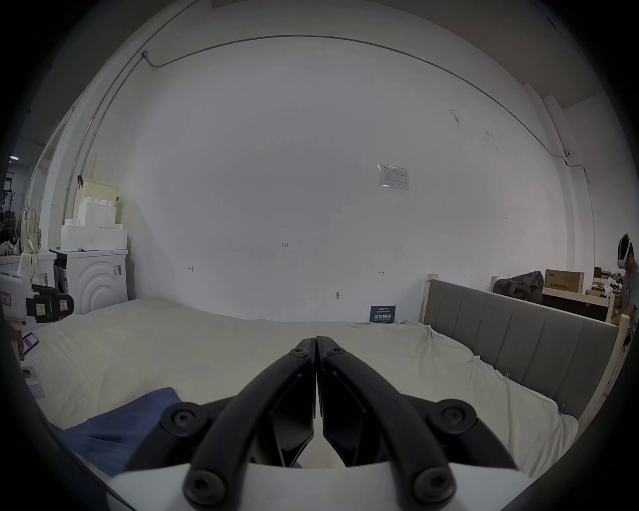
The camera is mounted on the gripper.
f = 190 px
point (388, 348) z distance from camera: 76 centimeters
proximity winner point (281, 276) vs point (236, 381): point (236, 381)
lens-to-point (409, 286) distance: 116 centimeters
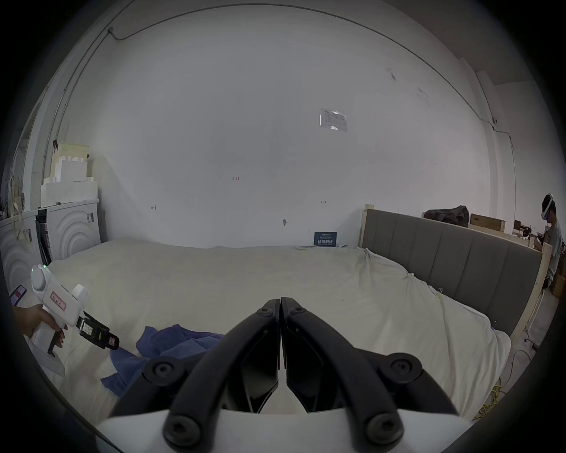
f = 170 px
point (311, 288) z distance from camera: 61 centimeters
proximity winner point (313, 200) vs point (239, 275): point (239, 275)
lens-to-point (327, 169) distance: 112 centimeters
